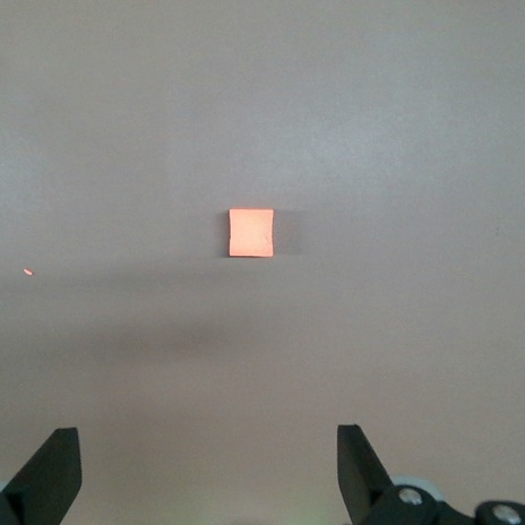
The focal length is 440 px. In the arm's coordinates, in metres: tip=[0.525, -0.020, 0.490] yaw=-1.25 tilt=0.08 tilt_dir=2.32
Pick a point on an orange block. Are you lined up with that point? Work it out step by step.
Orange block: at (251, 231)
Spot straight below the gripper: (253, 262)
Gap right in the image ≈ 0.000 m
Gap up in the image ≈ 0.050 m
Image right, in the arm's axes = (cos(yaw), sin(yaw)) = (cos(-1.25), sin(-1.25)) = (0.315, -0.949)
Image up, in the arm's axes = (-sin(yaw), cos(yaw)) = (0.949, 0.315)
Move = gap right · image right + gap up · image up = 0.000 · (0.315, -0.949) + 0.050 · (0.949, 0.315) = (0.047, 0.016) m
Target = tip + move = (0.525, -0.020) + (0.047, 0.016) = (0.572, -0.004) m
Length of the move = √(0.047² + 0.016²) = 0.050 m
Lined up (within 0.02 m)? 0.050 ≥ 0.02, so no
